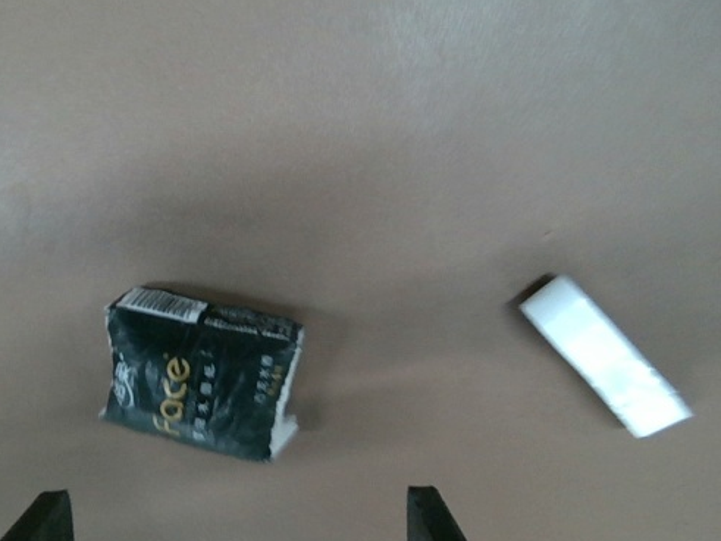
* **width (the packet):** 7.1 centimeters.
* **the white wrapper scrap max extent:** 6.7 centimeters.
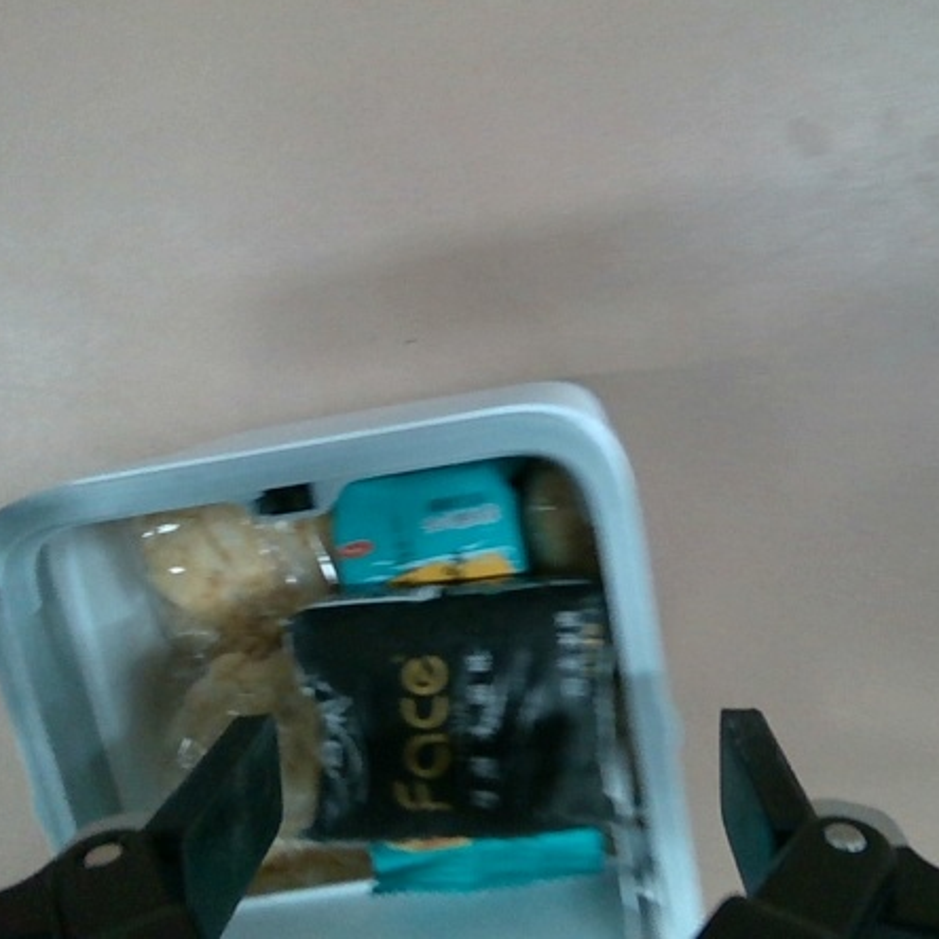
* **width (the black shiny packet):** 7.0 centimeters.
